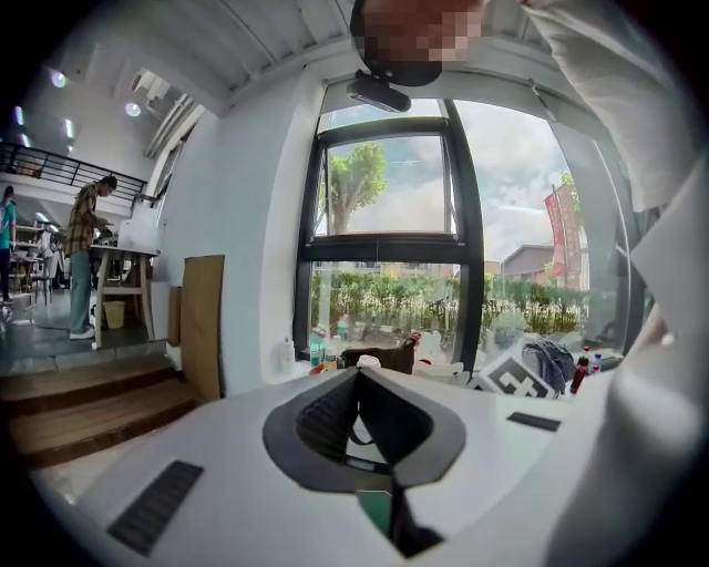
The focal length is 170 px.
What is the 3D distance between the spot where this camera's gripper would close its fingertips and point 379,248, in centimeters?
74.5

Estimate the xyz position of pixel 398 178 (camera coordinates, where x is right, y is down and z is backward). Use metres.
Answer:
(0.256, -0.600, -0.840)

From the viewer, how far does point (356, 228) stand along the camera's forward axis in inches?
36.11

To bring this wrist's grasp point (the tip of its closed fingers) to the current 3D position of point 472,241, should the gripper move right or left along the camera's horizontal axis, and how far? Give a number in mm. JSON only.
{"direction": "right", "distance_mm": 532}

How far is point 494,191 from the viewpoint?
641 millimetres

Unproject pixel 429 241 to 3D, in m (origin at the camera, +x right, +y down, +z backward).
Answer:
(0.357, -0.198, -0.732)

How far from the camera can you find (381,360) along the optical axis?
0.693 metres

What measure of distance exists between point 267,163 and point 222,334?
968 mm

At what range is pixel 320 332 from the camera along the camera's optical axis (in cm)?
77.4

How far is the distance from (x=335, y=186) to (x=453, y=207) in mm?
702

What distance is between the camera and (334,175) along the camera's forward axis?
3.173ft

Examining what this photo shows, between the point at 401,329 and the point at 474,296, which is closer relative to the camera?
the point at 474,296

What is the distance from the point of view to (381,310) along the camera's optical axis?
3.108 ft

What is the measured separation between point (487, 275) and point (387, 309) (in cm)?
55.8

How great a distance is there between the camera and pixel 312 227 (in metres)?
0.927

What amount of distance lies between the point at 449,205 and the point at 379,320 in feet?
2.425

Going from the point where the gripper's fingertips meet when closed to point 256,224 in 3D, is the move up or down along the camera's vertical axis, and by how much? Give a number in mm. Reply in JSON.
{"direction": "up", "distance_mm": 337}

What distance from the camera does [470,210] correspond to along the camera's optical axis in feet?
2.141

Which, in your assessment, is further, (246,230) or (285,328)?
(285,328)

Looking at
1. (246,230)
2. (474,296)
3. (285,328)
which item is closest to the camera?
(474,296)

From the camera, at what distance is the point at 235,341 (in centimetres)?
73.4

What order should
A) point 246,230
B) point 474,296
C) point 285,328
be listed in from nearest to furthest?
point 474,296 → point 246,230 → point 285,328

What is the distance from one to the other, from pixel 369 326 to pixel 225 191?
1.241m

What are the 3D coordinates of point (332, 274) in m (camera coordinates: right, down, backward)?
(-0.128, -0.062, -1.040)

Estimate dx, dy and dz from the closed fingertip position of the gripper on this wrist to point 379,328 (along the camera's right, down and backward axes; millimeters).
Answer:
(146, 209, -847)

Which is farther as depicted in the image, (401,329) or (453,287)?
(401,329)

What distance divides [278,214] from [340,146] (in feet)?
2.294
